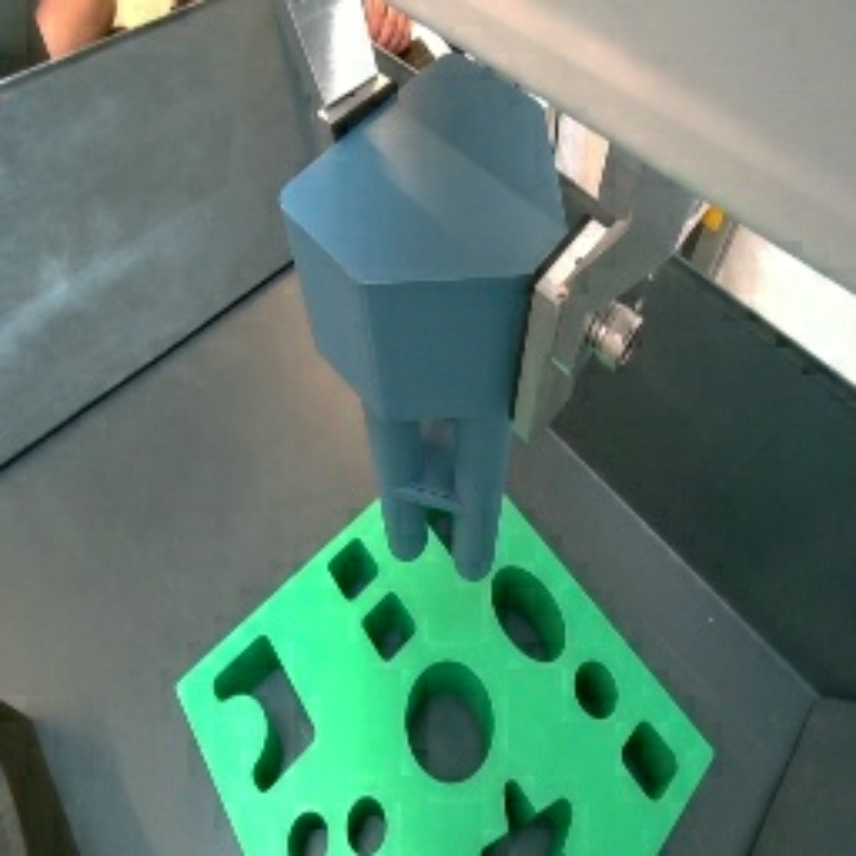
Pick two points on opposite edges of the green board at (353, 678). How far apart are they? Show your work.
Physical size ~ 28.4 cm
Endpoints: (185, 678), (653, 678)
Size in the image = 653 - 185 = 468 px
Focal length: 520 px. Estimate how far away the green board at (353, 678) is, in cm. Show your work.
Distance from the camera = focal length * physical size / size in the image = 520 * 28.4 / 468 = 31.6 cm
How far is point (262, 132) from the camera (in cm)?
52.7
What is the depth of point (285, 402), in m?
0.471
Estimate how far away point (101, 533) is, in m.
0.409
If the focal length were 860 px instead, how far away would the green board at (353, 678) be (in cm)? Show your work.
Distance from the camera = focal length * physical size / size in the image = 860 * 28.4 / 468 = 52.2 cm
